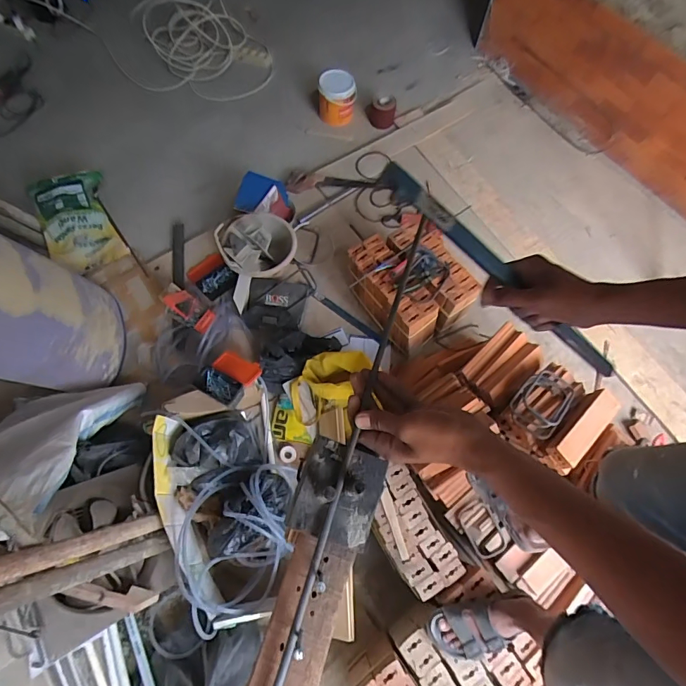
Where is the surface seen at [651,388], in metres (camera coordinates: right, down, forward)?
(1.062, 0.156, 1.461)

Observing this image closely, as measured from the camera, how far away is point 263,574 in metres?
1.122

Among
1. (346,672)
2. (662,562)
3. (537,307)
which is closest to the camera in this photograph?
(662,562)

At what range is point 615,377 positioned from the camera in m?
1.457

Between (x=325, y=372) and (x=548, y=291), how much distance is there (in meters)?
0.950

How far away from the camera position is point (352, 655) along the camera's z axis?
1126mm

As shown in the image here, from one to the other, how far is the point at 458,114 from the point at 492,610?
1.904 meters

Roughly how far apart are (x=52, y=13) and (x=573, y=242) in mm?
2510

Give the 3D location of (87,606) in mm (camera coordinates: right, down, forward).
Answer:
(-604, 624, 1005)

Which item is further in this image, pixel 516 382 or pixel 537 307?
pixel 516 382

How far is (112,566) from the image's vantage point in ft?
2.988

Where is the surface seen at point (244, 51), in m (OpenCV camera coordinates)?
(-0.434, -1.286, 1.878)

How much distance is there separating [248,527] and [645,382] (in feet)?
4.529

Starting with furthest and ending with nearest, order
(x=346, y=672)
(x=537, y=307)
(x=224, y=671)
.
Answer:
1. (x=346, y=672)
2. (x=224, y=671)
3. (x=537, y=307)

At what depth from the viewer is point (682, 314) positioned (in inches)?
16.99

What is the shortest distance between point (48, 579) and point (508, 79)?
7.991 feet

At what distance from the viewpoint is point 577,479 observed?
1.067m

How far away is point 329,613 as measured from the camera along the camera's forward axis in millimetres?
393

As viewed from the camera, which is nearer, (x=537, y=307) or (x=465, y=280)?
(x=537, y=307)

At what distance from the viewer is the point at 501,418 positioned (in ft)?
3.772

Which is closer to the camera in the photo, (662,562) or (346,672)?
(662,562)

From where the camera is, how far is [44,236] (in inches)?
60.57

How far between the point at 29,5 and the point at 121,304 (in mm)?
1558
